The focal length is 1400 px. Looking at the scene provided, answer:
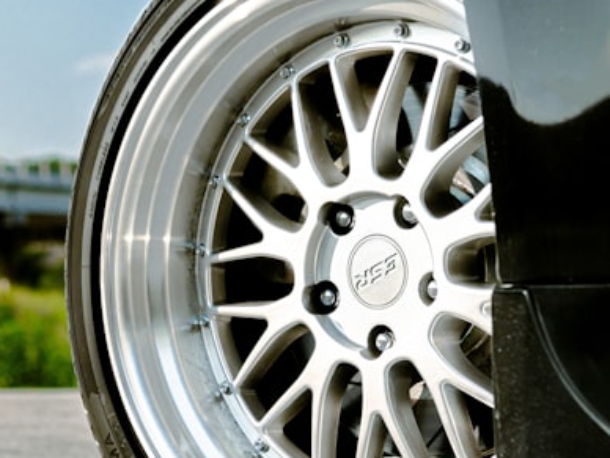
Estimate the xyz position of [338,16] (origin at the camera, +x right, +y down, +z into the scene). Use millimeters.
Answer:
(56, -350, 2313)

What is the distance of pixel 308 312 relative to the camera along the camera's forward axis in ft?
7.66

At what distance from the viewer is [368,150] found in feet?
7.44

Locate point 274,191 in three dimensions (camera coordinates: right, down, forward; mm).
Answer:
(-58, -71, 2657)

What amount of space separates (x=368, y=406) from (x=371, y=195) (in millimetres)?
342

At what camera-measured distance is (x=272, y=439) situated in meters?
2.45

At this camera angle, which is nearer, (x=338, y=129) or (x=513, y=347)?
(x=513, y=347)

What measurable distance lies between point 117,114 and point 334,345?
595 mm

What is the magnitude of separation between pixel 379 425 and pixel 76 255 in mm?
665

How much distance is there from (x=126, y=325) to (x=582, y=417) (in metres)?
1.04

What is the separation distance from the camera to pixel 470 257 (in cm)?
221

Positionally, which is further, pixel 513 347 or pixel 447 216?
pixel 447 216

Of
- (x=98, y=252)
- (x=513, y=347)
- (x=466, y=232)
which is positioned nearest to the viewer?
(x=513, y=347)

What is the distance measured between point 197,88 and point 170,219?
0.79 ft

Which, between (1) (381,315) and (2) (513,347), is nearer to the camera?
(2) (513,347)

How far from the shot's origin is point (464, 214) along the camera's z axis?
2.14 metres

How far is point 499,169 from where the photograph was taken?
5.84 ft

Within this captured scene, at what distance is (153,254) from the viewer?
2.54 meters

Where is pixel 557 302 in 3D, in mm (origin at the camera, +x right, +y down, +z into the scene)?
(312, 91, 1723)

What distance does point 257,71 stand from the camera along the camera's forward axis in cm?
249

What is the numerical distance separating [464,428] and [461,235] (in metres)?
0.30

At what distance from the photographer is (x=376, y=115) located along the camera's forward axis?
2.29 meters

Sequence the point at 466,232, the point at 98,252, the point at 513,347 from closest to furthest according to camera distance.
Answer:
the point at 513,347 < the point at 466,232 < the point at 98,252
